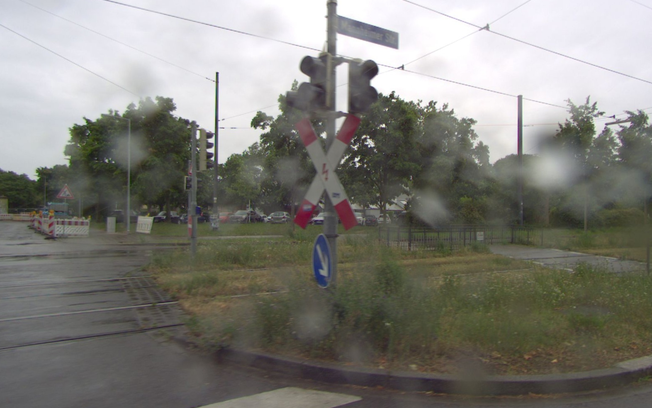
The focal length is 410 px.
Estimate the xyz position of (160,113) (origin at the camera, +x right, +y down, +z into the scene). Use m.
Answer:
(-11.15, -5.86, 27.44)

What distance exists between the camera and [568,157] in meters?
22.5

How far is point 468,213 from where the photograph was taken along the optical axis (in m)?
33.7

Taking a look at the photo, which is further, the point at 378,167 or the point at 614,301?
the point at 378,167

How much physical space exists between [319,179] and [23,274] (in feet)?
25.9

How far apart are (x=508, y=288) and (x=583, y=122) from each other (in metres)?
19.1

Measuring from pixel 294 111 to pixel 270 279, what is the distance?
430 cm

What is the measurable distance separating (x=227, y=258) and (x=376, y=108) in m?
7.92

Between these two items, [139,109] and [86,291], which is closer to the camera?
[86,291]

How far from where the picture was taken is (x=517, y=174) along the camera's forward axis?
35.9 meters

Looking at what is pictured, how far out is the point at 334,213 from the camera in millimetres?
4501

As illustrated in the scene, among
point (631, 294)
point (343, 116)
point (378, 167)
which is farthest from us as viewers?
point (378, 167)

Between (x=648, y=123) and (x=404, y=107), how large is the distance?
26.7 m

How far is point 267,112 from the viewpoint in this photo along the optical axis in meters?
4.57

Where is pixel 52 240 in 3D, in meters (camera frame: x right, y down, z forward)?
(-15.39, 1.99, 22.72)

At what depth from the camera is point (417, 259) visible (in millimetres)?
12172

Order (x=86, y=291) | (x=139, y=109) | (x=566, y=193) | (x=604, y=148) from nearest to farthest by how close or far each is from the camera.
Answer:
(x=604, y=148), (x=86, y=291), (x=139, y=109), (x=566, y=193)

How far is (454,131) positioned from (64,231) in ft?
90.3

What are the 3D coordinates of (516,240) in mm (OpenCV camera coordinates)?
(9190, 1703, 19822)

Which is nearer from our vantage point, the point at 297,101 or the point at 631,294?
the point at 297,101

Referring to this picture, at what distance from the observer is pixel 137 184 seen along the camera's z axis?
26685mm

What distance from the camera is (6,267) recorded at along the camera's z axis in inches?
378

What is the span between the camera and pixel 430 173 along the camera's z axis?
29.1 metres
